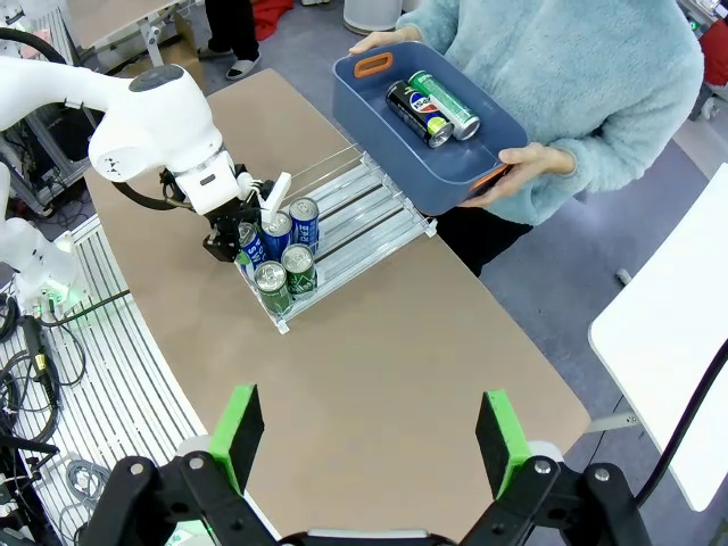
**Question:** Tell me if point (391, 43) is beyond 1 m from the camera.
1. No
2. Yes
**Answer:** 1

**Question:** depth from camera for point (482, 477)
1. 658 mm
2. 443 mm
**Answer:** 1

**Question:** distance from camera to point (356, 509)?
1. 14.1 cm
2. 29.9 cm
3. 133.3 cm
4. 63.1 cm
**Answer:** 4

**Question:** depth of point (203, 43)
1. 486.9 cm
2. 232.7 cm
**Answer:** 2

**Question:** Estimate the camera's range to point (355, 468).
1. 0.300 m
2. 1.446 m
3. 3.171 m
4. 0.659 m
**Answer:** 4

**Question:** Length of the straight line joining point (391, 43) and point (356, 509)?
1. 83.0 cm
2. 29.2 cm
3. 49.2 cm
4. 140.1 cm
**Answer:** 1

